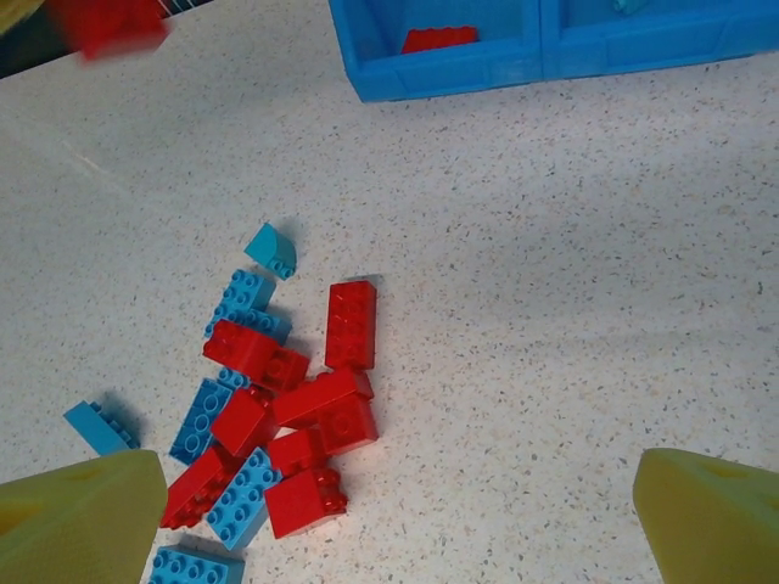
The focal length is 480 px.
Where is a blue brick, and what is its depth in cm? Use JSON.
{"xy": [236, 517], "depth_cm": 32.5}
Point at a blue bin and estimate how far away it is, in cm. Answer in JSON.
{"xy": [531, 39], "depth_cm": 33.0}
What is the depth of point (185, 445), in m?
0.358
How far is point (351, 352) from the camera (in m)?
0.340
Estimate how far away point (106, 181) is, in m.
0.547
